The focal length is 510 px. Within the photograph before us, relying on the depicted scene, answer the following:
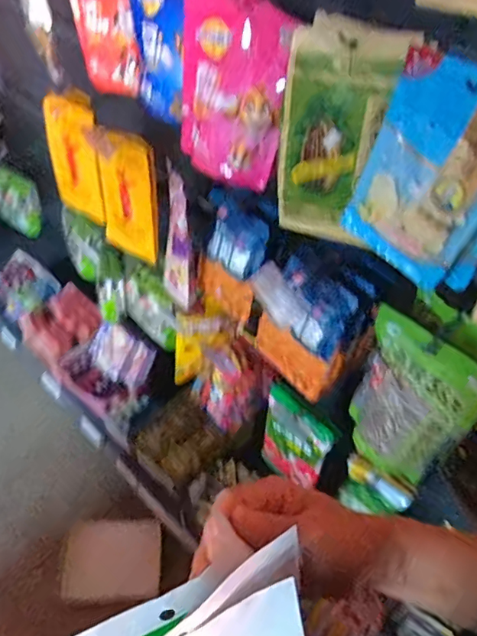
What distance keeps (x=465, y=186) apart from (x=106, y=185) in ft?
2.46

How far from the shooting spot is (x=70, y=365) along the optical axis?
152.6cm

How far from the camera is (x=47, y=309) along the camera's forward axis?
62.57 inches

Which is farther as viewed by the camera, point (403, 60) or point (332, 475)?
point (332, 475)

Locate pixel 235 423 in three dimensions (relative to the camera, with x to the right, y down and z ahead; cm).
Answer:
(-0.8, 24.3, 117.8)

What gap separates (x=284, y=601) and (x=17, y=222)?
4.756ft

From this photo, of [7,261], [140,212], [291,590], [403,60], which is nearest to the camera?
[291,590]

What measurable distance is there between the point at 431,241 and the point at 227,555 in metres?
0.41

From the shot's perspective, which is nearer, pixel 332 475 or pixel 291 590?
pixel 291 590

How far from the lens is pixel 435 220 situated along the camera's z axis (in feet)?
1.77

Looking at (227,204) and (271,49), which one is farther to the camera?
(227,204)

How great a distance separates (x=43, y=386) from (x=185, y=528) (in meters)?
0.66

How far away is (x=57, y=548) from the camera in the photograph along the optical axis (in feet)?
4.31

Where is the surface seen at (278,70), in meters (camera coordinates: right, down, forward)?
(0.049, -0.300, 0.620)

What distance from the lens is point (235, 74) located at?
2.161 feet

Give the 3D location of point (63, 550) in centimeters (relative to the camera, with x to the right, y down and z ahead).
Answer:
(-45.1, 59.9, 131.9)

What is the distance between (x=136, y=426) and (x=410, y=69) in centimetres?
113.0

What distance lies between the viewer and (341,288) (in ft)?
2.33

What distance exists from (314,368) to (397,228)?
10.54 inches

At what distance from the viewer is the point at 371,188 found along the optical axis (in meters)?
0.60

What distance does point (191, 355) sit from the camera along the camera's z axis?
1.19m

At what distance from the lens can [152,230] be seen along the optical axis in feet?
3.42

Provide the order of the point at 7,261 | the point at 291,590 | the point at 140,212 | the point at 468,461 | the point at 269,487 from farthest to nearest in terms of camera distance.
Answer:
the point at 7,261
the point at 140,212
the point at 468,461
the point at 269,487
the point at 291,590
